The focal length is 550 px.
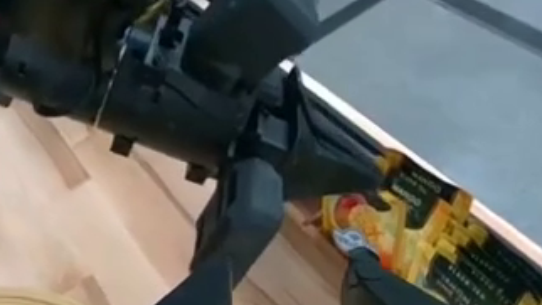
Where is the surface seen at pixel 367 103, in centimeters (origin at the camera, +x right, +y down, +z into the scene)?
(28.5, -14.3, 166.1)

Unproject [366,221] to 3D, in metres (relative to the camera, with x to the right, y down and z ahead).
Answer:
(0.061, 0.045, 0.357)

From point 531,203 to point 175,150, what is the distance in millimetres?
1287

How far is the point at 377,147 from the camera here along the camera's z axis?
1.482 feet

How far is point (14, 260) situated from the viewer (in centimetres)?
45.7

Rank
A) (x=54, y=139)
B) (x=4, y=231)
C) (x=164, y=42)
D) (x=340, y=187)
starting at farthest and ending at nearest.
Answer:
(x=54, y=139)
(x=4, y=231)
(x=340, y=187)
(x=164, y=42)

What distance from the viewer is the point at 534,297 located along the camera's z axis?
293mm

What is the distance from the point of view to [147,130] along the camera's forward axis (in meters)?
0.26

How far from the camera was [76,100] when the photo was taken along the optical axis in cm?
24.9

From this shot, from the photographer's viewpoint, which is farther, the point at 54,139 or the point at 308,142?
the point at 54,139

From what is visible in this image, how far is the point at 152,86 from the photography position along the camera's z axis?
9.91 inches

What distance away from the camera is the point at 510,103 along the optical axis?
1.57 m

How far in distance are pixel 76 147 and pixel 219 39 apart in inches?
13.24

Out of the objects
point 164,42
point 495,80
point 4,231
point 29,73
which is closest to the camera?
point 29,73

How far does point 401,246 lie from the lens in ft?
1.12

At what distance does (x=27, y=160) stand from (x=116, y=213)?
0.13 metres

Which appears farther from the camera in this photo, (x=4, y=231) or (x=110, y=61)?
(x=4, y=231)

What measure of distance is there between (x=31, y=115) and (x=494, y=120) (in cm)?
129.9

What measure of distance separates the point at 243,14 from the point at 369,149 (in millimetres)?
244

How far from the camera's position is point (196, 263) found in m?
0.24

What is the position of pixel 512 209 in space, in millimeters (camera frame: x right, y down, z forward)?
(585, 140, 1349)

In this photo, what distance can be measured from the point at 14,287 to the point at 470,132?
1.34 m
